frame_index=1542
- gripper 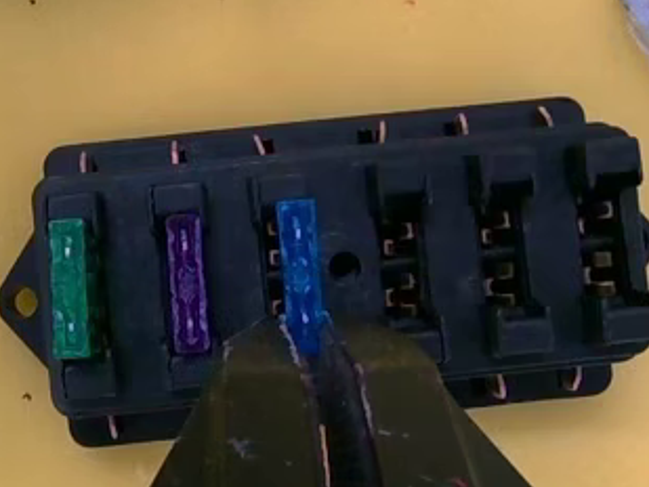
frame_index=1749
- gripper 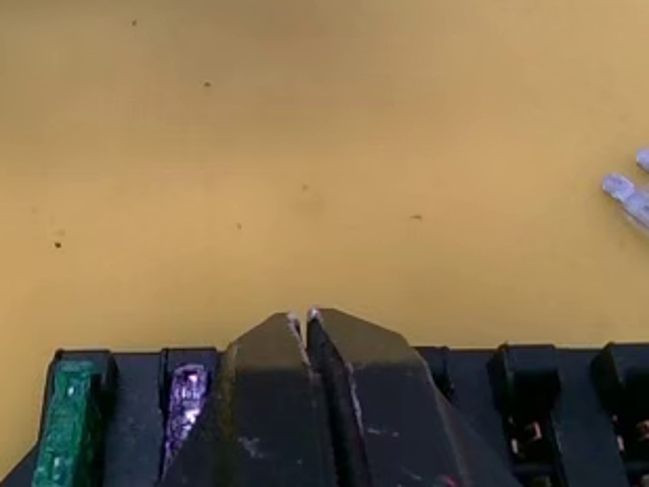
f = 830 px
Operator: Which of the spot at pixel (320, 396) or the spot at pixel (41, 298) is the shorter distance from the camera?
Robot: the spot at pixel (320, 396)
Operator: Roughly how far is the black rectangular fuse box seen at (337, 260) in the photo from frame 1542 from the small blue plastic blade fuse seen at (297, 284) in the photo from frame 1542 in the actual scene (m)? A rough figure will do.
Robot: about 0.02 meters
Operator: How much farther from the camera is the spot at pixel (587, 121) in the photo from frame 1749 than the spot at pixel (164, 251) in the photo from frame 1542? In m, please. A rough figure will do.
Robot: 0.05 meters
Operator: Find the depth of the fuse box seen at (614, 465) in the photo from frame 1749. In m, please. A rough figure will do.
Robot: about 0.13 meters
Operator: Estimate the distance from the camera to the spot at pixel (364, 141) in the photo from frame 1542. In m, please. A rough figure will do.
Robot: about 0.15 meters
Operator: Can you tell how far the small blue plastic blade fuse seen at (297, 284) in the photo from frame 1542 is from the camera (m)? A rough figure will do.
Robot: about 0.12 meters
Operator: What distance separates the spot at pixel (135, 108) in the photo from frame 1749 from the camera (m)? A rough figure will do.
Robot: about 0.18 meters
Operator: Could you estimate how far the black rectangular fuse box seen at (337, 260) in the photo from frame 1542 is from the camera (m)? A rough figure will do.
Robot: about 0.14 meters
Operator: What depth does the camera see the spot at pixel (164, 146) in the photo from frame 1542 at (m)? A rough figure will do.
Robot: about 0.14 meters
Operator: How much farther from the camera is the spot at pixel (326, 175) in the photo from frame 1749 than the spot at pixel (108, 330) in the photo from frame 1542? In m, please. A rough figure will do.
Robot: 0.04 meters
